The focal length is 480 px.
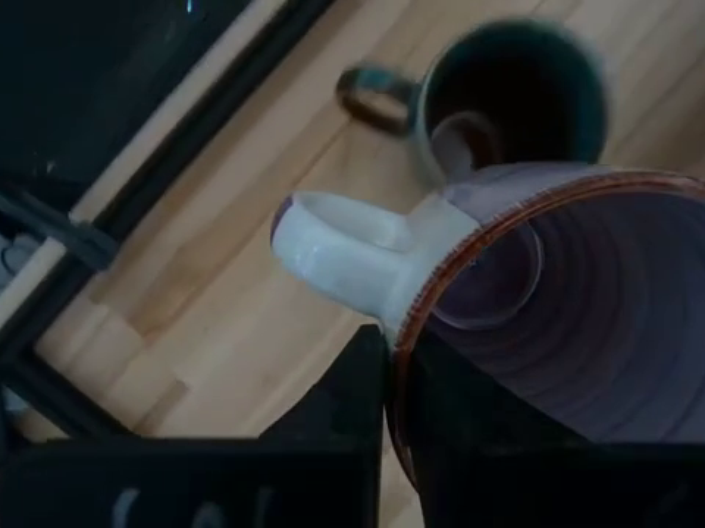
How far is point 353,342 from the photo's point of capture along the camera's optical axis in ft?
0.311

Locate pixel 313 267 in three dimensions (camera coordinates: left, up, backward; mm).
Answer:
(10, -1, -118)

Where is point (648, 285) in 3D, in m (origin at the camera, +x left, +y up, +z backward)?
(-0.085, -0.006, -0.134)

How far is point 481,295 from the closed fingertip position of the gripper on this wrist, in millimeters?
68

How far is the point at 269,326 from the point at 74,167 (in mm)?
182

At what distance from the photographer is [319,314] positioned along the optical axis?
0.349 metres

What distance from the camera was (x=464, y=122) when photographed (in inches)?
13.17

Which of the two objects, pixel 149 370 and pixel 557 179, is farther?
pixel 149 370

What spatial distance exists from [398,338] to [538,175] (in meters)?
0.046

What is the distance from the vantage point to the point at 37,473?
3.4 centimetres

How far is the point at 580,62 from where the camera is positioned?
0.238 metres

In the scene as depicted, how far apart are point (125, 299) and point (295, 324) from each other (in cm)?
12.3

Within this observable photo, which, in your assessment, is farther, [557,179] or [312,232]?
[312,232]

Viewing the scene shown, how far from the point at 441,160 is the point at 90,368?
295 millimetres

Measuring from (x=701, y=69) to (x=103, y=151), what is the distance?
44.0cm

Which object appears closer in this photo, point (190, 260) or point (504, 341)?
point (504, 341)

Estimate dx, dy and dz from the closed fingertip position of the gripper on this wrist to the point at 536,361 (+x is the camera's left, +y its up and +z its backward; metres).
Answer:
(-0.049, -0.012, -0.044)

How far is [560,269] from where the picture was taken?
0.158m

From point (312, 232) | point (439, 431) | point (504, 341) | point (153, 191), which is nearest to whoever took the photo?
point (439, 431)

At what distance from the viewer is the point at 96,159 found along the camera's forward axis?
1.121 feet

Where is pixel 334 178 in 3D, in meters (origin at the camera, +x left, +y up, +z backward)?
(0.013, 0.061, -0.342)

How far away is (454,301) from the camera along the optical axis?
0.552 ft

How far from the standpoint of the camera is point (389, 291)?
0.353 feet

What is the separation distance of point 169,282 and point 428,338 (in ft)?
0.939

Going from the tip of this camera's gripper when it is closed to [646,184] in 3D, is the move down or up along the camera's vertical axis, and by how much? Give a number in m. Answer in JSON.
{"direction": "up", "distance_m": 0.035}

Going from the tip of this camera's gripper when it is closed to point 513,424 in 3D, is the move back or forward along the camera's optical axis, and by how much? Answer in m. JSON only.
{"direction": "back", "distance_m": 0.046}

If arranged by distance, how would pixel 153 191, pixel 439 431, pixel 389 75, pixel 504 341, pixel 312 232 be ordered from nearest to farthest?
pixel 439 431
pixel 312 232
pixel 504 341
pixel 389 75
pixel 153 191
